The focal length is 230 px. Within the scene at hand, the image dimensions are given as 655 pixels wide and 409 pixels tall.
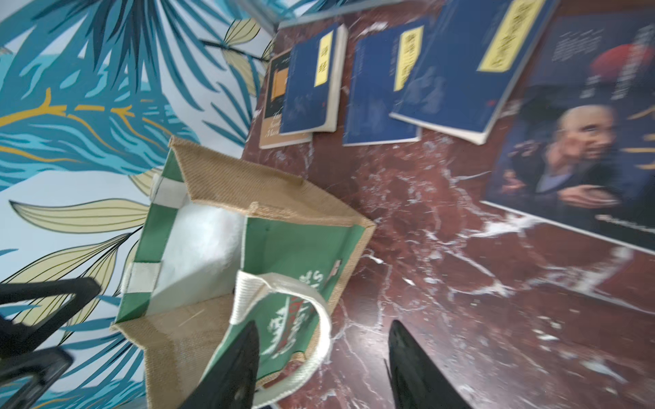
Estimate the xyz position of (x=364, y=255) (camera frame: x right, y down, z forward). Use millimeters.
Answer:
(69, 80, 367)

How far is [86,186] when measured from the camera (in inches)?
17.17

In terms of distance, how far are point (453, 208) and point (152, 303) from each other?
0.428m

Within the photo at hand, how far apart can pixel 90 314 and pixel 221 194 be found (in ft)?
1.691

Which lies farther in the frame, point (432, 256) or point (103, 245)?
point (103, 245)

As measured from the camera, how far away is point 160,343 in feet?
0.872

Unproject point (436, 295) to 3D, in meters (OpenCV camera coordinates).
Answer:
(0.152, 0.116, 0.303)

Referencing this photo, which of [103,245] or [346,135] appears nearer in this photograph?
[346,135]

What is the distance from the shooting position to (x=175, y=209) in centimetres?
30.1

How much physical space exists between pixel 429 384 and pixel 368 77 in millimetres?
421

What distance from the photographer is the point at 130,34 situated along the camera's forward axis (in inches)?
16.92

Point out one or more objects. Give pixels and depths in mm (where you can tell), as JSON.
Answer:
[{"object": "white handle", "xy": [323, 330]}, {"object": "dark portrait book", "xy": [574, 141], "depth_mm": 244}]

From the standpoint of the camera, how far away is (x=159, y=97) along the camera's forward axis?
1.601ft

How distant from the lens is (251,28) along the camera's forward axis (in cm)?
60.1

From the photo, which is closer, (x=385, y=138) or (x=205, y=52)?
(x=385, y=138)

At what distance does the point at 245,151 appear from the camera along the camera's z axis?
588mm

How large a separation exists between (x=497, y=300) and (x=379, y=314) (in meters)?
0.148

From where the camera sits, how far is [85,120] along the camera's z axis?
41.2cm
